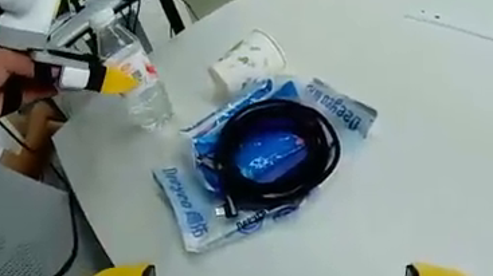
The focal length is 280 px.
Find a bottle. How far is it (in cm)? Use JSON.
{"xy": [149, 109], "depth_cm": 33.1}
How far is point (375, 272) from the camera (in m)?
0.185
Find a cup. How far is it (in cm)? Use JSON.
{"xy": [257, 59], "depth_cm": 33.5}
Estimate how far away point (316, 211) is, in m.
0.234
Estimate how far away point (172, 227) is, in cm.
25.2
